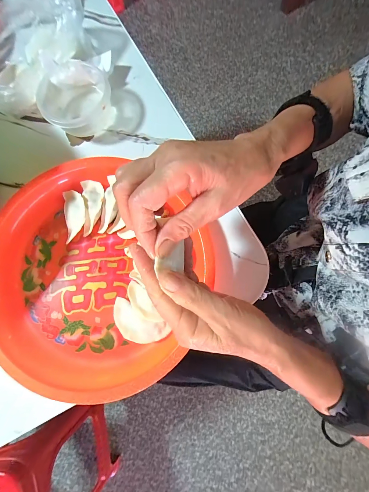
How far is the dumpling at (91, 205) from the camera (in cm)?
32.5
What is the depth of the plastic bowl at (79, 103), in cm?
34.6
